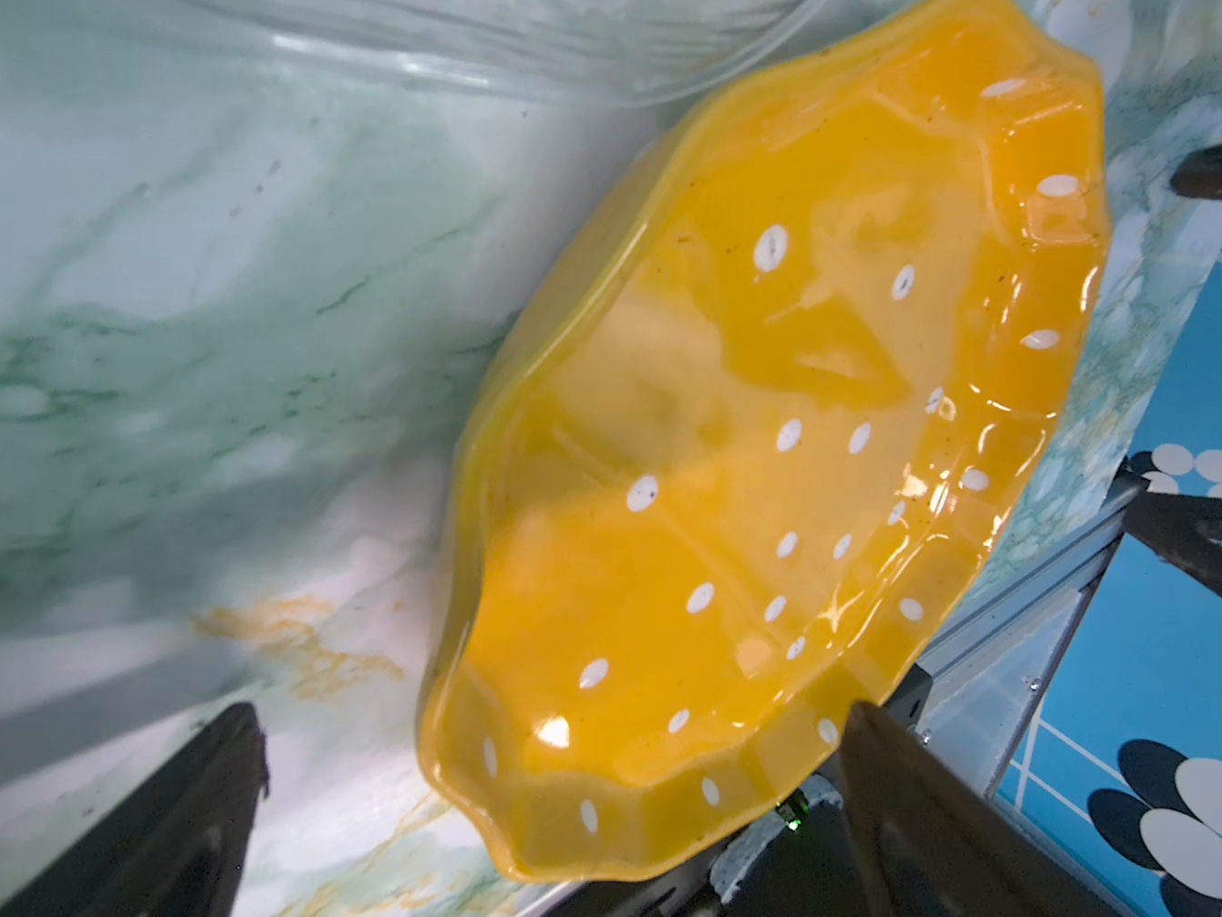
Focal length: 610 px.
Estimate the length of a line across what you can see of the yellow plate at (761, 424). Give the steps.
Real size ≈ 16.2 cm
Edges: (472, 820), (1046, 38)
Apparent size = sqrt((1046 - 472)^2 + (820 - 38)^2) = 970 px
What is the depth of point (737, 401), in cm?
12.7
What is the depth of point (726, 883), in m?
0.214
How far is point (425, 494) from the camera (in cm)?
10.8
